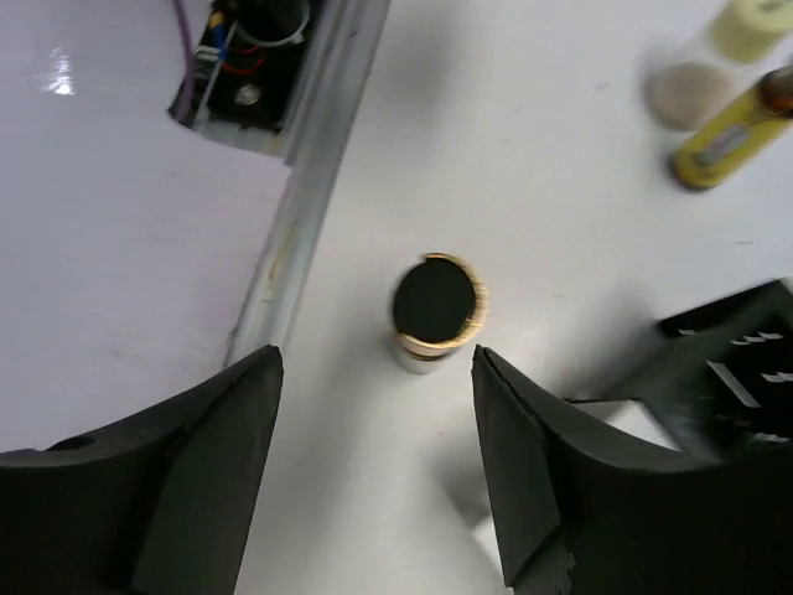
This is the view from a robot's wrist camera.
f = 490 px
- the small amber-brown bottle sideways correction: 9.7 inches to the right
- axial distance tip to the small amber-brown bottle: 8.7 inches
